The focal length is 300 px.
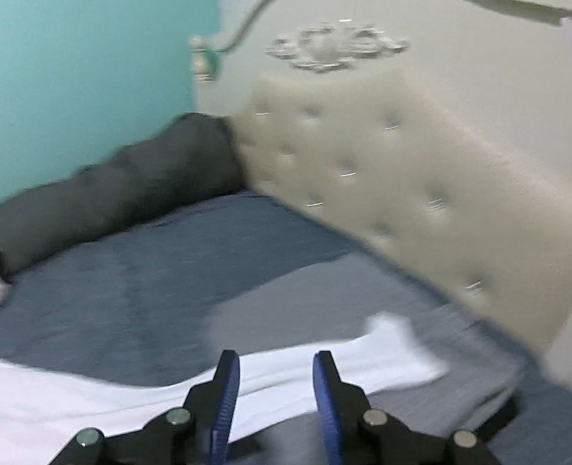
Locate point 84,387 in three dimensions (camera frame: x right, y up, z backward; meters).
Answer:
(-0.294, -0.212, -0.323)

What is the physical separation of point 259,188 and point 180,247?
0.310 meters

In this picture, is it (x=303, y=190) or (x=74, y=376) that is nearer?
(x=74, y=376)

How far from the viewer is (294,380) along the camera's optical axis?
0.826ft

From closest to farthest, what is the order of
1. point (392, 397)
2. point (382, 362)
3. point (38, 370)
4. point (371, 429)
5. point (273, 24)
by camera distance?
point (371, 429) → point (392, 397) → point (382, 362) → point (38, 370) → point (273, 24)

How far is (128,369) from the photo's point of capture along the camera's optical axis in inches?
14.36

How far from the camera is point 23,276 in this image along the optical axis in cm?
60.9

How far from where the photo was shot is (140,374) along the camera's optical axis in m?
0.357

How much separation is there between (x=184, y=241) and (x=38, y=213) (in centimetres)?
49.0

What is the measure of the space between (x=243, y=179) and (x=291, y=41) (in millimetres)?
431

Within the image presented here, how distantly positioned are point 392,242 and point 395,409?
34.7 cm

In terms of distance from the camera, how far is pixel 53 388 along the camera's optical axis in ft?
1.026

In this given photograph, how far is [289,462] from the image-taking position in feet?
0.606

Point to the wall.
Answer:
(29, 67)

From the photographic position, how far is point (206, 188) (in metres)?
0.825

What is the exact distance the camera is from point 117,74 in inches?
34.85

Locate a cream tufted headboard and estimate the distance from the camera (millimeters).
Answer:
(424, 201), 421 millimeters

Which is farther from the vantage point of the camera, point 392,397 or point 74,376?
point 74,376

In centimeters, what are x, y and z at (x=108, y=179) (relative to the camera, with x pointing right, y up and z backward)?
(-49.3, 16.6, -74.2)
